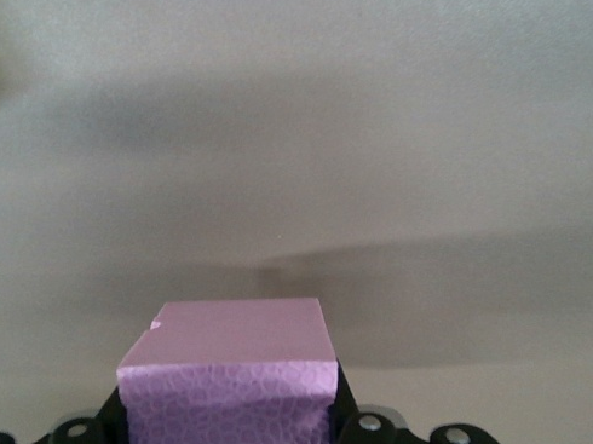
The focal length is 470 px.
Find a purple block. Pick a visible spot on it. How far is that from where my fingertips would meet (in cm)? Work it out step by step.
Where the fingertips would meet: at (237, 376), depth ≈ 16.4 cm
Purple block: at (229, 385), depth ≈ 11.9 cm
Forward = object depth - fingertip depth = 11.9 - 16.4 = -4.5 cm
Right of the fingertips ≈ 0.1 cm
Down from the fingertips ≈ -1.4 cm
Distance = √(forward² + right² + down²) = √((-4.5)² + 0.1² + (-1.4)²) = 4.7 cm
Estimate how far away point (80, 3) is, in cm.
19.5
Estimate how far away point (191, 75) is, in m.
0.198
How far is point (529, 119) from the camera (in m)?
0.184
